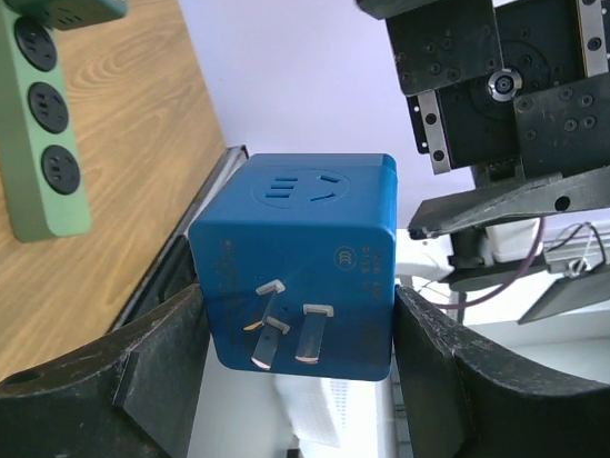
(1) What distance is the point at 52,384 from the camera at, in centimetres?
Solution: 6.8 centimetres.
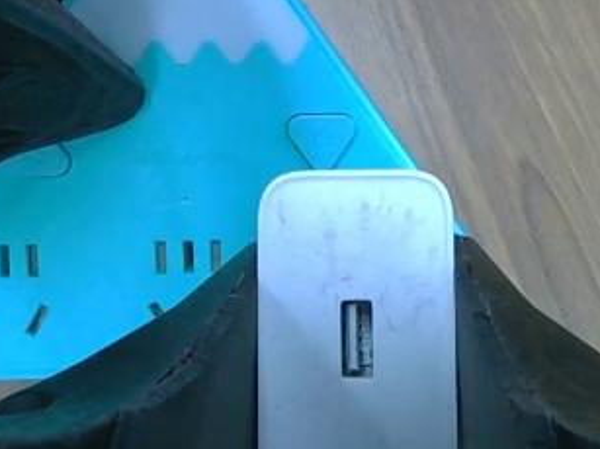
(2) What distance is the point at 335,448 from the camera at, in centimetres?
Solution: 12.4 centimetres.
